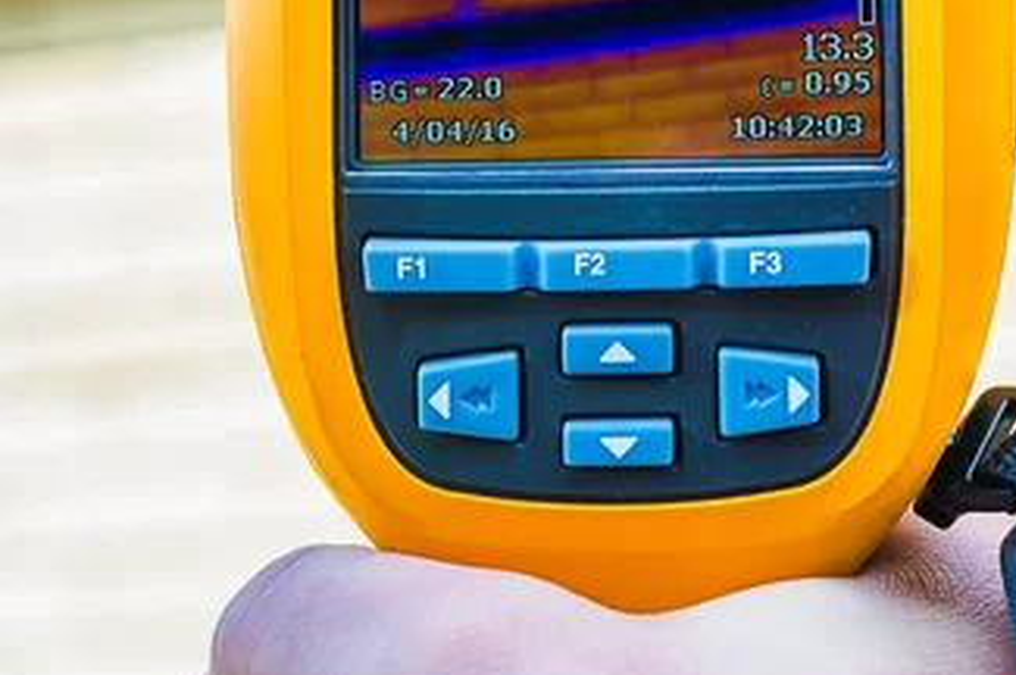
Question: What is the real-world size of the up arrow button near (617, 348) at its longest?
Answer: 0.012m

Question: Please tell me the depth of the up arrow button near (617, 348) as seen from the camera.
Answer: 0.391m

